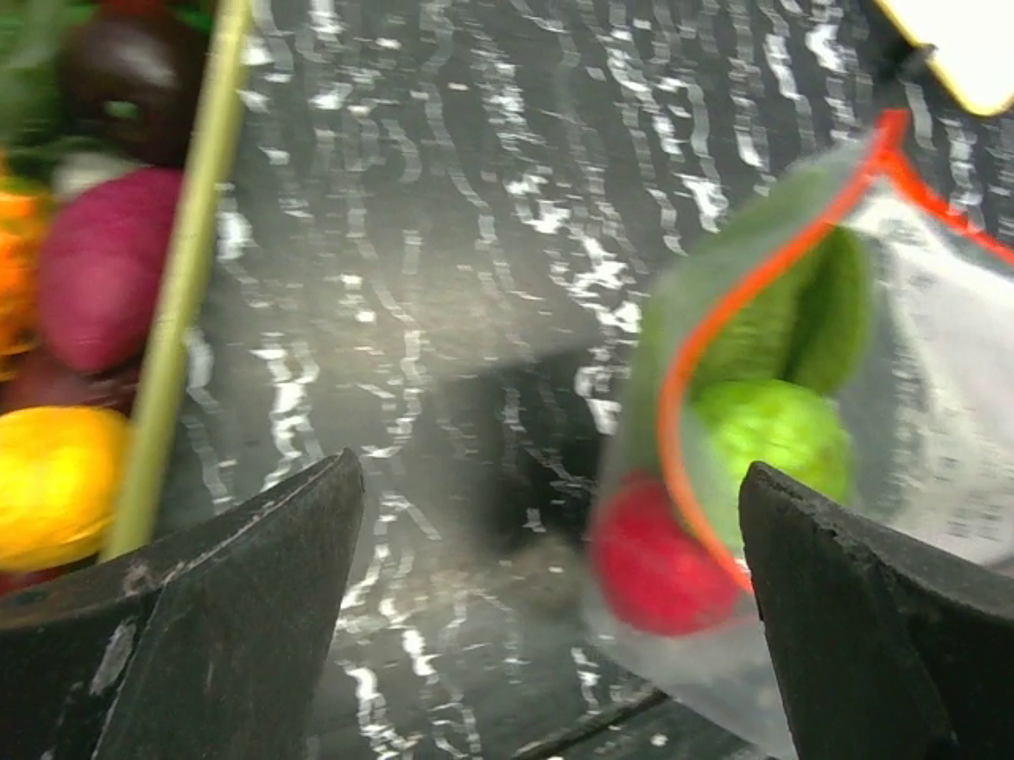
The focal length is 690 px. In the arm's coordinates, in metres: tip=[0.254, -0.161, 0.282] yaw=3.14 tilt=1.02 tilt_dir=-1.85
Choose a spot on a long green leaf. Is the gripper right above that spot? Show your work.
Long green leaf: at (813, 309)
Going straight down, the gripper lands at: (369, 458)
Gap right in the picture ≈ 0.103 m
Gap up in the picture ≈ 0.049 m
Picture right, in the arm's axes = (cos(yaw), sin(yaw)) = (cos(3.14), sin(3.14)) = (-1.000, 0.002)
Picture up, in the arm's axes = (-sin(yaw), cos(yaw)) = (-0.002, -1.000)
Move = gap right × picture right + gap up × picture up = 0.103 × (-1.000, 0.002) + 0.049 × (-0.002, -1.000) = (-0.103, -0.049) m
Target = tip + move = (0.254, -0.161) + (-0.103, -0.049) = (0.151, -0.210) m
Length of the move = √((-0.103)² + (-0.049)²) = 0.114 m
Lined up (within 0.02 m)? 0.114 ≥ 0.02, so no
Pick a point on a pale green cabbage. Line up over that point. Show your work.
Pale green cabbage: at (772, 437)
Going straight down, the gripper lands at: (369, 458)
Gap right in the picture ≈ 0.092 m
Gap up in the picture ≈ 0.008 m
Picture right, in the arm's axes = (cos(yaw), sin(yaw)) = (cos(3.14), sin(3.14)) = (-1.000, 0.002)
Picture up, in the arm's axes = (-sin(yaw), cos(yaw)) = (-0.002, -1.000)
Move = gap right × picture right + gap up × picture up = 0.092 × (-1.000, 0.002) + 0.008 × (-0.002, -1.000) = (-0.092, -0.008) m
Target = tip + move = (0.254, -0.161) + (-0.092, -0.008) = (0.162, -0.169) m
Length of the move = √((-0.092)² + (-0.008)²) = 0.092 m
Lined up before moving (within 0.02 m)? 0.092 ≥ 0.02, so no
